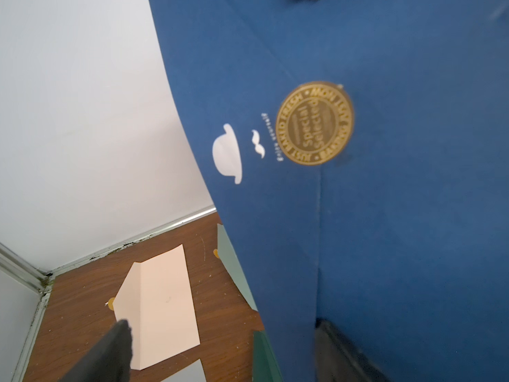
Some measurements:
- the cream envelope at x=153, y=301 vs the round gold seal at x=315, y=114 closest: The round gold seal.
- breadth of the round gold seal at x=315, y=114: 0.9 in.
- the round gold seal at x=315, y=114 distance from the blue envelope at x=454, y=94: 1.3 in.
